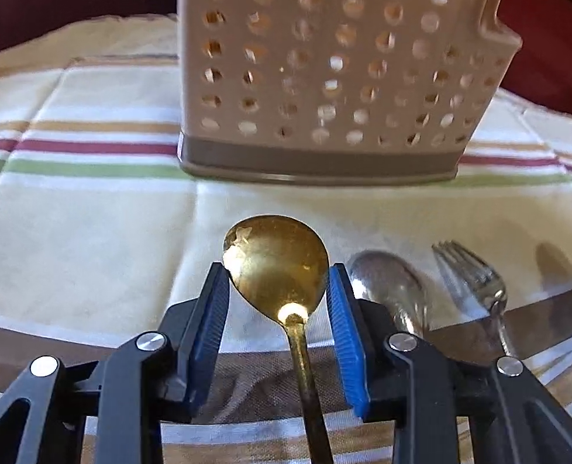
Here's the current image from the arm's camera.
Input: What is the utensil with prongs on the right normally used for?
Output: Picking up food to eat
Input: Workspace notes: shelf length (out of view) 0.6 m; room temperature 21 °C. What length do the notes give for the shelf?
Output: 0.6 m
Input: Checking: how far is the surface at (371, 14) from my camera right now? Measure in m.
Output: 0.128 meters
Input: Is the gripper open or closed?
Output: Open
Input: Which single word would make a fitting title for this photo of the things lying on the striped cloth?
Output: Cutlery
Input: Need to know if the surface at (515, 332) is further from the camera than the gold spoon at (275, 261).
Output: yes
